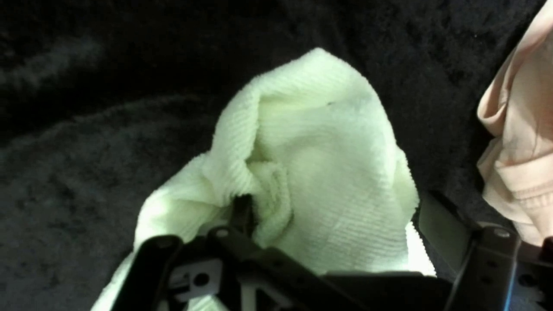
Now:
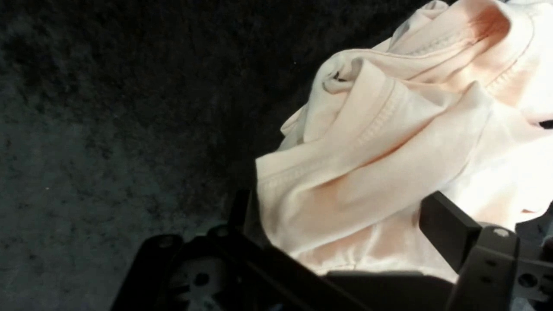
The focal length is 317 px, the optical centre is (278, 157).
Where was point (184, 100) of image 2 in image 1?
hidden
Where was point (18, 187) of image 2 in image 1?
hidden
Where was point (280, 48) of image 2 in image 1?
[456, 25]
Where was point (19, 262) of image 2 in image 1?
out of view
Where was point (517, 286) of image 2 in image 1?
on the gripper
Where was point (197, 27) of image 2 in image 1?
[365, 34]
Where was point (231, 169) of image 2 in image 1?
[426, 176]
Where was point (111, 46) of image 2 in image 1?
hidden
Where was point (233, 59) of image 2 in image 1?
[409, 57]
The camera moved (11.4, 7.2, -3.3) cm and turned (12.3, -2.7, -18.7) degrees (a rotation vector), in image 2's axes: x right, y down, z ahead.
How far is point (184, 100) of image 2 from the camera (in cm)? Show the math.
Same point in image 1: hidden, so can't triangulate
Depth: about 20.3 cm
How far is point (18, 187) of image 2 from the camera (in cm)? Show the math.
Same point in image 1: hidden, so can't triangulate
Depth: about 19.7 cm
